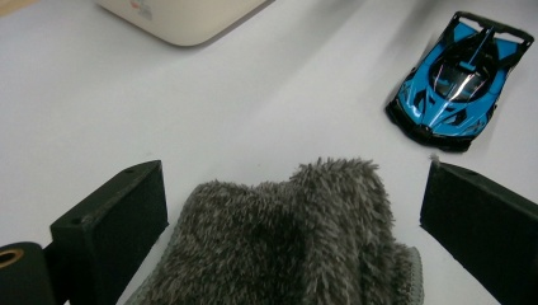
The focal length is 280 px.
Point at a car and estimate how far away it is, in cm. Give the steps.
Pixel: (442, 106)
Endpoints: (426, 56), (495, 103)
Apparent size = sqrt((495 - 426)^2 + (103 - 56)^2) = 83 px
Physical size ≈ 6.5 cm
Distance from the camera = focal length * physical size / apparent size = 280 * 6.5 / 83 = 21.9 cm
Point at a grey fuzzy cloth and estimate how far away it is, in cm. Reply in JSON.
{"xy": [284, 243], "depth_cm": 12.2}
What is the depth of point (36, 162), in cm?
19.8
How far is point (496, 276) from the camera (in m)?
0.07
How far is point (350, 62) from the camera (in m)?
0.27
